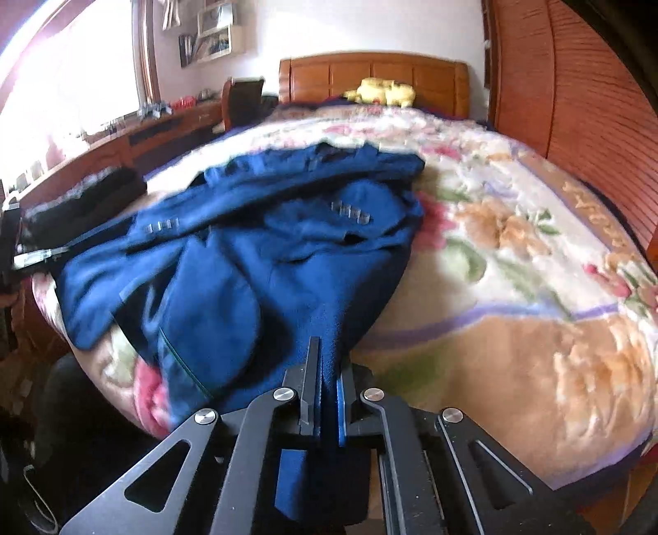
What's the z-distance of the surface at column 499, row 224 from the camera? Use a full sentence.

The estimated depth of the surface at column 499, row 224 from the camera is 12.0 in.

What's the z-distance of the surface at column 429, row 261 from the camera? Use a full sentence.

The estimated depth of the surface at column 429, row 261 from the camera is 9.8 in.

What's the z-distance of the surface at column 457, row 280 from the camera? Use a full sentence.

The estimated depth of the surface at column 457, row 280 from the camera is 8.8 in.

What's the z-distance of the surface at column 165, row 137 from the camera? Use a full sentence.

The estimated depth of the surface at column 165, row 137 from the camera is 45.5 in.

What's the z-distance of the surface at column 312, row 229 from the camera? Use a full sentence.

The estimated depth of the surface at column 312, row 229 from the camera is 10.4 in.

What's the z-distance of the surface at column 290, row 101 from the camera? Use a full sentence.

The estimated depth of the surface at column 290, row 101 from the camera is 61.4 in.

